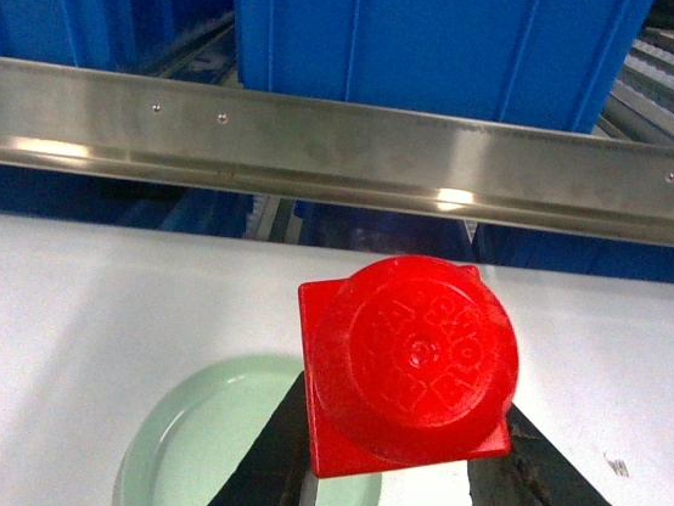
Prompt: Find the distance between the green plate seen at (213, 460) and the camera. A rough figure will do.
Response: ~14 inches

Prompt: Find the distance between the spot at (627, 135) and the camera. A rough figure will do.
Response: ~19 inches

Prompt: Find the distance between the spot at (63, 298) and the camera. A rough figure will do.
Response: ~18 inches

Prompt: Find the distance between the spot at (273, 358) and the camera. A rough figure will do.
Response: ~16 inches

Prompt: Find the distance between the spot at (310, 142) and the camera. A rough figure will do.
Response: ~17 inches

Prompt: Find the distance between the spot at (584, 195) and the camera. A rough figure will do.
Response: ~18 inches

